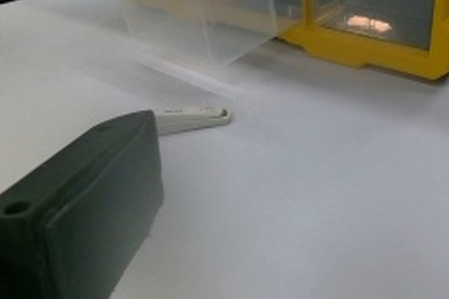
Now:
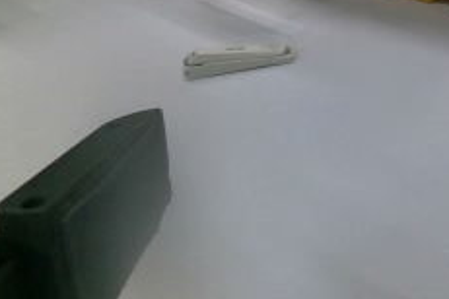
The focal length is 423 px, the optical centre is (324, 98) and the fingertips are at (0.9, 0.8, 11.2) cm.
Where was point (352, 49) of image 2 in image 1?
[286, 111]
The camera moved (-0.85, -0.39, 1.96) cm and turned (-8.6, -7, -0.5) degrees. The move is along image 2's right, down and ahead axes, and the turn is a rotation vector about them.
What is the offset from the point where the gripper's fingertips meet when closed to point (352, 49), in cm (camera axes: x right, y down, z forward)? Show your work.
Same point in image 1: (286, 111)
Lens distortion: small
Corrected for the turn = (286, 111) rotated by (8.6, 7, 0.5) degrees = (338, 47)
Parallax in x = 338 - 352 = -14 px
Pixels from centre = 338 - 324 = 14 px
Depth = (focal length * move right - pixels from centre * move ahead) / parallax = (423 * (-0.85) - 14 * 1.96) / (-14) = (-359.55 - 27.44) / (-14) = -386.99 / (-14) = 27.6 cm
Right of the camera = (x - centre x) * depth / focal length = (352 - 324) * 27.6 / 423 = 1.8 cm
Down from the camera = (y - centre y) * depth / focal length = (49 - 98) * 27.6 / 423 = -3.2 cm
From the fingertips = (right, down, depth) - fingertips = (1.8, -3.2, 27.6) - (0.9, 0.8, 11.2) = (0.9, -4.0, 16.4) cm
Would the fingertips close on that exact spot? no
